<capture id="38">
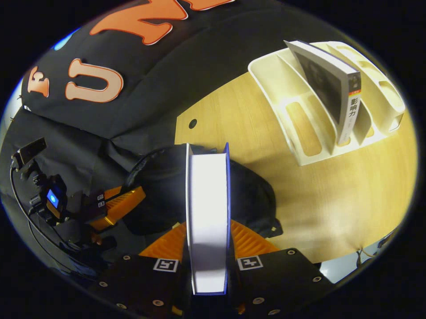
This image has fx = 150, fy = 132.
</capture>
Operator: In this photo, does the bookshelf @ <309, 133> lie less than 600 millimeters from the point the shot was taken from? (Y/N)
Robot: Y
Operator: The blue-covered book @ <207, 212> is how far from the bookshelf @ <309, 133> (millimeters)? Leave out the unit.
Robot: 353
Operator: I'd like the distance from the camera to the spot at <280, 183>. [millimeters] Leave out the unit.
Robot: 334
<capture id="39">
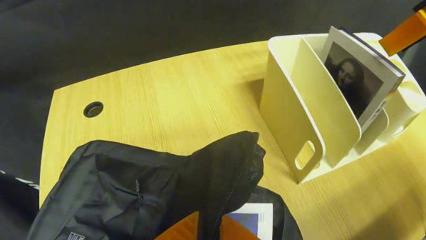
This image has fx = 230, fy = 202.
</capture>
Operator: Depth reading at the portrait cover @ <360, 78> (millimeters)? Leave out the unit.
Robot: 323
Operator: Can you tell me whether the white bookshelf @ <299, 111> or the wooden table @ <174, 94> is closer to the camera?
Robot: white bookshelf
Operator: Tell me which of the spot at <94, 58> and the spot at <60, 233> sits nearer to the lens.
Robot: spot at <60, 233>
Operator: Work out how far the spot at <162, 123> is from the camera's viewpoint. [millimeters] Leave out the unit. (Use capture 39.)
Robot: 485
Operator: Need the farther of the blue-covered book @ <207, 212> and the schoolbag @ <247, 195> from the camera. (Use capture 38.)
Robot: schoolbag
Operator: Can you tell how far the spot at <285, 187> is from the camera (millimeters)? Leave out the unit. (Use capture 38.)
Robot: 323
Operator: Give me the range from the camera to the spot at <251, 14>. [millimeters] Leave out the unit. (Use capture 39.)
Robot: 543
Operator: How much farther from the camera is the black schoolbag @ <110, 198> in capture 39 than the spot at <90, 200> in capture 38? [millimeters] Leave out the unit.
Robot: 154
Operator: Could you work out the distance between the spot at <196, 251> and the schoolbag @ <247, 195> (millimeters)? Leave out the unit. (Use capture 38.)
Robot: 235
